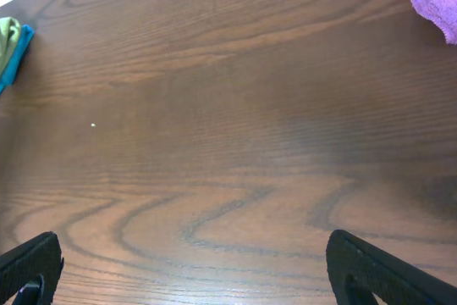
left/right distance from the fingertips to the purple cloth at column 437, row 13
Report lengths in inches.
Close to 9 inches right.
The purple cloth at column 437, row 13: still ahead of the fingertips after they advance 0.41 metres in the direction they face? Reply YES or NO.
NO
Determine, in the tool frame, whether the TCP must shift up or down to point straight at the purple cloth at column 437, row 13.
Move up.
